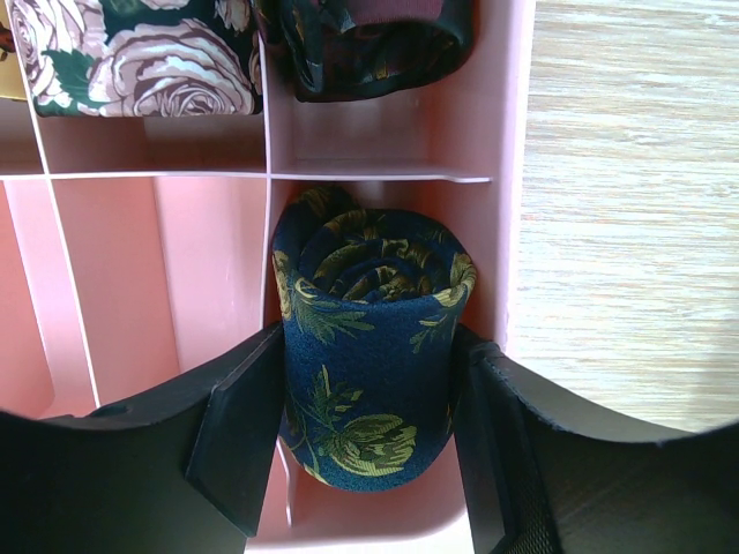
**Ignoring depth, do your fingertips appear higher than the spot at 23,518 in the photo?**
yes

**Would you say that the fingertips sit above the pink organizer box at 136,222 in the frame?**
no

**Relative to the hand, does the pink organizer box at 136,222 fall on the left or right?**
left

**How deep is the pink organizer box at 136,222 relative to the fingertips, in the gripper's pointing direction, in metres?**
0.043 metres

